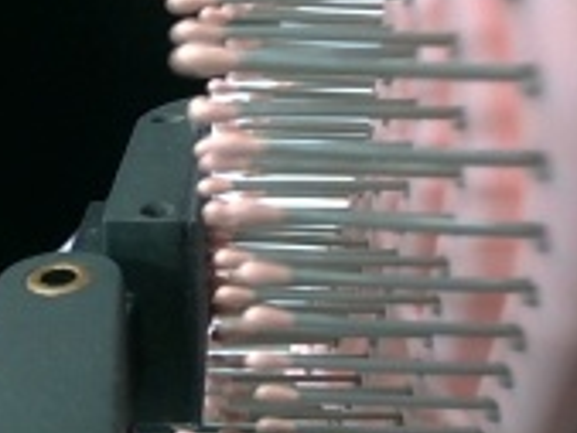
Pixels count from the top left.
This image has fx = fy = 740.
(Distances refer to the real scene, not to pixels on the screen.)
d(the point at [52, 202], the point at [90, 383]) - 1137mm
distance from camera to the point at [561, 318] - 62mm
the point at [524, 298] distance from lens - 64mm
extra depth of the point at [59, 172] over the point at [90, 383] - 1079mm
